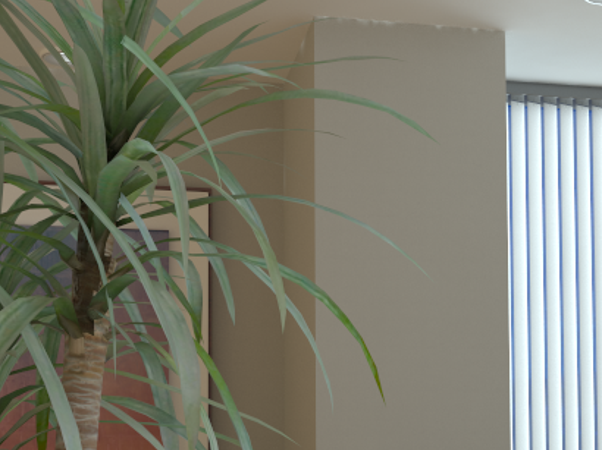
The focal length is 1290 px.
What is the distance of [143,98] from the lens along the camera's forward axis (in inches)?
48.2

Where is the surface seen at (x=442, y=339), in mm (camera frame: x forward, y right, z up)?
(5144, 564, -454)

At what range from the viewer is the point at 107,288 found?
3.91 ft

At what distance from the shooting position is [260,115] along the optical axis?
6176 mm

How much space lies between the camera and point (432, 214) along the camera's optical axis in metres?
5.24

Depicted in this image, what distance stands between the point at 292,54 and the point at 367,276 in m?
1.18

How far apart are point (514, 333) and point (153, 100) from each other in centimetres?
491

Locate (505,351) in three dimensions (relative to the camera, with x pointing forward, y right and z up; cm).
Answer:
(518, 83, -51)

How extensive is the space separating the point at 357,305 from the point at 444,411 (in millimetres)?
544

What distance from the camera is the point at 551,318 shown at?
6016 millimetres

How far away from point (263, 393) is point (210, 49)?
1.54 metres

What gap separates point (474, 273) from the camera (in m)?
5.22

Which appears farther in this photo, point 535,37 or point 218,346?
point 218,346

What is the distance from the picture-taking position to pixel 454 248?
5221 millimetres

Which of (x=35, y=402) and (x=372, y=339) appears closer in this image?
(x=35, y=402)

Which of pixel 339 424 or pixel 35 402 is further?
pixel 339 424

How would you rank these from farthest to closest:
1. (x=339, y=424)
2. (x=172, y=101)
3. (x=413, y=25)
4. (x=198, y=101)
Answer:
(x=413, y=25), (x=339, y=424), (x=198, y=101), (x=172, y=101)

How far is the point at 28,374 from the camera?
5.77 meters

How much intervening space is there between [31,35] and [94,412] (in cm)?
462

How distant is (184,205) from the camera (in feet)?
3.30

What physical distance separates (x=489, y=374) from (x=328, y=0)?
159 cm

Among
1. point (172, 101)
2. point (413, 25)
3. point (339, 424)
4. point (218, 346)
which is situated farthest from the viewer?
point (218, 346)

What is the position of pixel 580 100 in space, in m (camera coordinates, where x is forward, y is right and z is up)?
(6.15, 1.33, 0.59)
